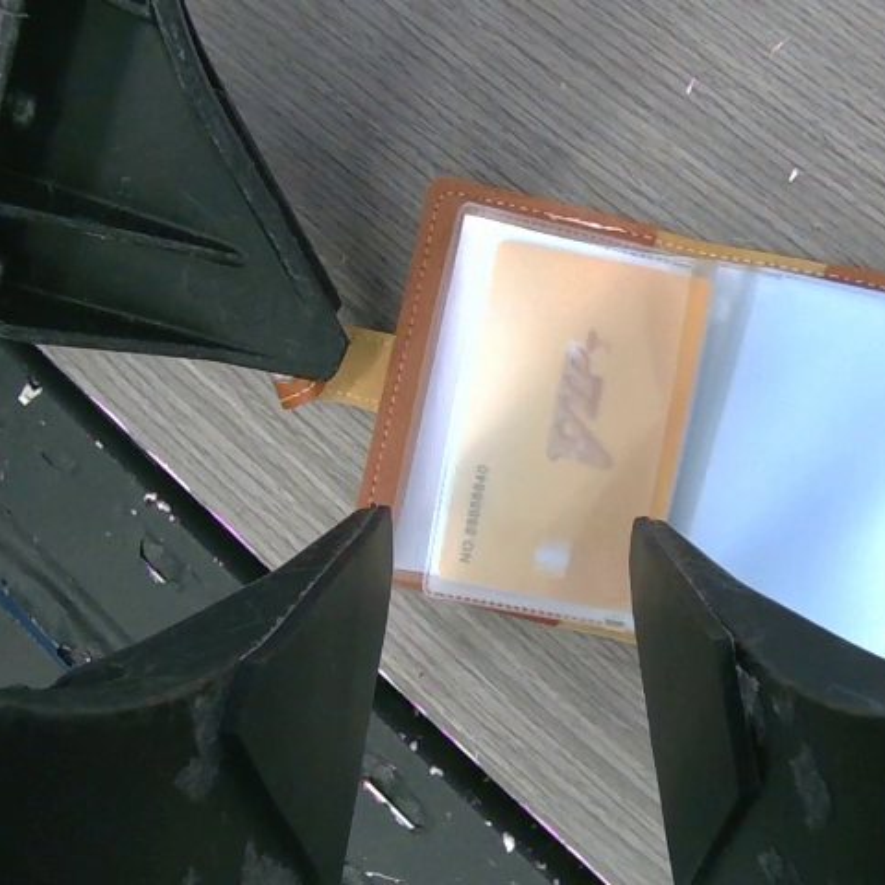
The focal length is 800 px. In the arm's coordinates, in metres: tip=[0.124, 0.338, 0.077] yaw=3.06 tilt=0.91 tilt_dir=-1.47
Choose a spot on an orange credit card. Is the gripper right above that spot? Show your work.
Orange credit card: pixel (572, 434)
Going straight down, the gripper lands at: (553, 515)
Gap right in the image ≈ 0.004 m
Gap up in the image ≈ 0.020 m
Image right, in the arm's axes = (cos(yaw), sin(yaw)) = (cos(3.06), sin(3.06)) = (-0.997, 0.082)
Image up, in the arm's axes = (-sin(yaw), cos(yaw)) = (-0.082, -0.997)
Move = gap right × image right + gap up × image up = 0.004 × (-0.997, 0.082) + 0.020 × (-0.082, -0.997) = (-0.006, -0.020) m
Target = tip + move = (0.124, 0.338) + (-0.006, -0.020) = (0.118, 0.318) m
Length of the move = √((-0.006)² + (-0.020)²) = 0.021 m
Lined up (within 0.02 m)? 0.021 ≥ 0.02, so no
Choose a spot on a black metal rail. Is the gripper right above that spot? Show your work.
Black metal rail: pixel (10, 535)
Going straight down, the gripper lands at: (553, 515)
Gap right in the image ≈ -0.174 m
Gap up in the image ≈ -0.010 m
Image right, in the arm's axes = (cos(yaw), sin(yaw)) = (cos(3.06), sin(3.06)) = (-0.997, 0.082)
Image up, in the arm's axes = (-sin(yaw), cos(yaw)) = (-0.082, -0.997)
Move = gap right × image right + gap up × image up = -0.174 × (-0.997, 0.082) + (-0.010) × (-0.082, -0.997) = (0.174, -0.004) m
Target = tip + move = (0.124, 0.338) + (0.174, -0.004) = (0.298, 0.334) m
Length of the move = √(0.174² + (-0.004)²) = 0.174 m
Lined up (within 0.02 m)? 0.174 ≥ 0.02, so no
